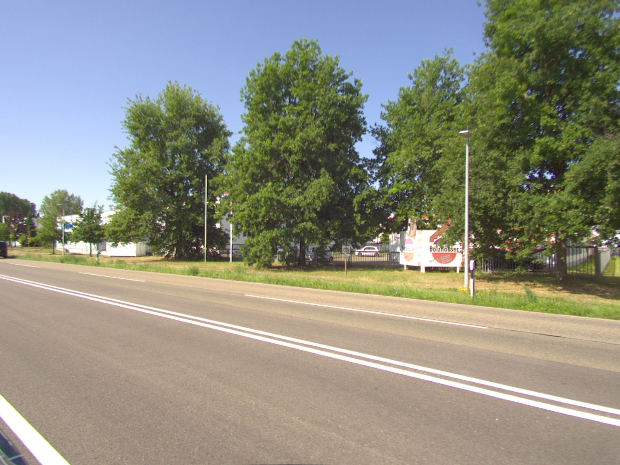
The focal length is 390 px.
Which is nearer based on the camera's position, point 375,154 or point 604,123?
point 604,123

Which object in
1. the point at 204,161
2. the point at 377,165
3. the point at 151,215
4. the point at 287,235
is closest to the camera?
the point at 287,235

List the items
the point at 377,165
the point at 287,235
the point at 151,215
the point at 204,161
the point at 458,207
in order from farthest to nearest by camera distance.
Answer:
the point at 204,161 > the point at 151,215 > the point at 377,165 > the point at 287,235 > the point at 458,207

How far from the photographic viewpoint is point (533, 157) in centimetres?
1435

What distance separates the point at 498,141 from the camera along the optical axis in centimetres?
1593

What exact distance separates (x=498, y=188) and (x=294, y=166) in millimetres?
11316

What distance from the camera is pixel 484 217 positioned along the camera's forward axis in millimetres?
17539

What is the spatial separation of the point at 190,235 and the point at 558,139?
28.0m

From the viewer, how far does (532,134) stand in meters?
15.0

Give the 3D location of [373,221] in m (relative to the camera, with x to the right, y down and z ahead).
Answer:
(3.84, -0.68, 23.75)

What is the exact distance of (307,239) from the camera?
2201cm

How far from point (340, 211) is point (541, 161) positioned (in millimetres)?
11407

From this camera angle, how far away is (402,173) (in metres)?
24.3

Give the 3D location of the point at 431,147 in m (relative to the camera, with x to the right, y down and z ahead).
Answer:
(7.10, -4.87, 23.06)

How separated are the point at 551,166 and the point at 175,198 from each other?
27118 mm

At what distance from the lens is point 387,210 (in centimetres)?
2726

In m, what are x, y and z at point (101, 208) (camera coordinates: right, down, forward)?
(-26.78, -3.00, 48.23)

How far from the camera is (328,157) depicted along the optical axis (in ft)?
78.9

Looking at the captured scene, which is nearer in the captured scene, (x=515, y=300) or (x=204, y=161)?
(x=515, y=300)

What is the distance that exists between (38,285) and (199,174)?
71.2 ft

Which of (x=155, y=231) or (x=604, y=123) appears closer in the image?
(x=604, y=123)

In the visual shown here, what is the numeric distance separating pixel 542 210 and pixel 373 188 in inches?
420

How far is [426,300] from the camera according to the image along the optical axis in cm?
1067
